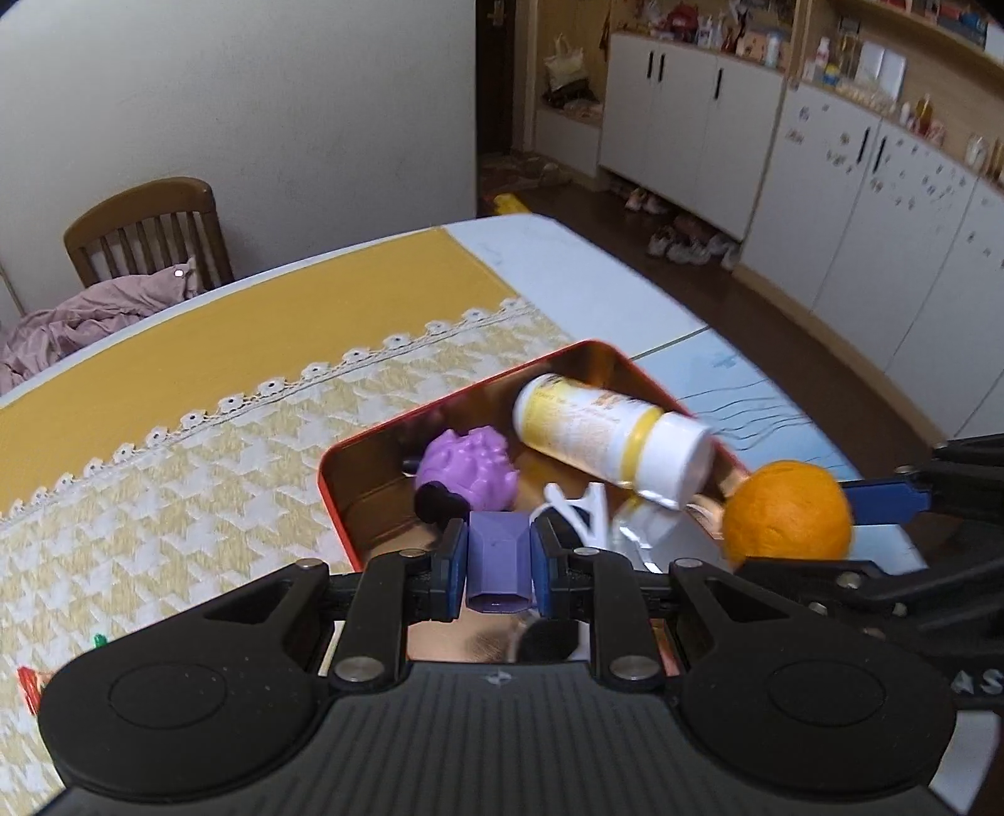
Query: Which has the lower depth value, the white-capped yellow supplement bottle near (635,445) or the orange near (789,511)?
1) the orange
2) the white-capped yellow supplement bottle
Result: 1
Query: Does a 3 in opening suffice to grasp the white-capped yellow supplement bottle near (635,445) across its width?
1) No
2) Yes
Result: 2
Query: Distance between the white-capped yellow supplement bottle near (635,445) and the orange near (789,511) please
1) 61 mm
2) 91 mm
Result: 2
